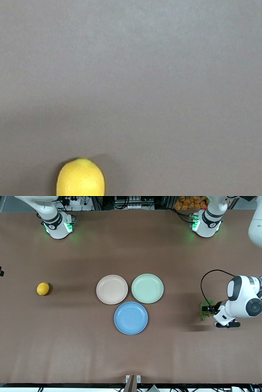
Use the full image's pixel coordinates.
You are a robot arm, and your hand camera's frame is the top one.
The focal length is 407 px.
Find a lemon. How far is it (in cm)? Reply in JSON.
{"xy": [81, 190], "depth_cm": 51.2}
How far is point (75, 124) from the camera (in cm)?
55.0
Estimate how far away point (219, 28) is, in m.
0.518
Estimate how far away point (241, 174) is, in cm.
56.0
